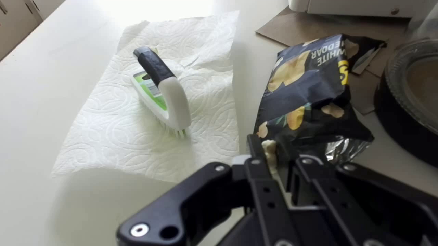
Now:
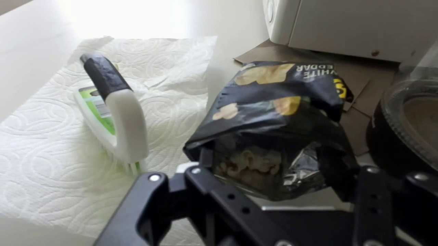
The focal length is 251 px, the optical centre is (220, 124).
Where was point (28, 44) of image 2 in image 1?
[83, 35]
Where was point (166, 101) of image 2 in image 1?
[200, 79]
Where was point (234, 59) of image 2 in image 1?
[256, 32]
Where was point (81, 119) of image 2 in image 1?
[137, 97]
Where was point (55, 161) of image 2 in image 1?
[127, 131]
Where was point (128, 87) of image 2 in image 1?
[172, 75]
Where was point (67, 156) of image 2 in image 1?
[134, 127]
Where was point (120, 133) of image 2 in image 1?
[171, 110]
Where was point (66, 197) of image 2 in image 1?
[140, 155]
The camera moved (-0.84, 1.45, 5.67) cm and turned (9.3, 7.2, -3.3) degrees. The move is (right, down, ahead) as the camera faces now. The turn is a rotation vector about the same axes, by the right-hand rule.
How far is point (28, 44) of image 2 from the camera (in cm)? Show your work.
In image 1: (83, 35)
Lens distortion: small
With the camera's turn undone = (83, 35) rotated by (-9.3, -7.2, 3.3) degrees = (51, 65)
Parallax in x = 51 - 28 = 23 px
Pixels from centre = 51 - 220 = -169 px
Depth = (focal length * move right - pixels from centre * move ahead) / parallax = (251 * (-0.84) - (-169) * 5.67) / 23 = (-210.84 - (-958.23)) / 23 = 747.39 / 23 = 32.5 cm
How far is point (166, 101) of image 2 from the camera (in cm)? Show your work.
In image 1: (200, 79)
Lens distortion: small
With the camera's turn undone = (200, 79) rotated by (-9.3, -7.2, 3.3) degrees = (170, 118)
Parallax in y = 118 - 101 = 17 px
Pixels from centre = 118 - 124 = -6 px
Depth = (focal length * move down - pixels from centre * move ahead) / parallax = (251 * 1.45 - (-6) * 5.67) / 17 = (363.95 - (-34.02)) / 17 = 397.97 / 17 = 23.4 cm
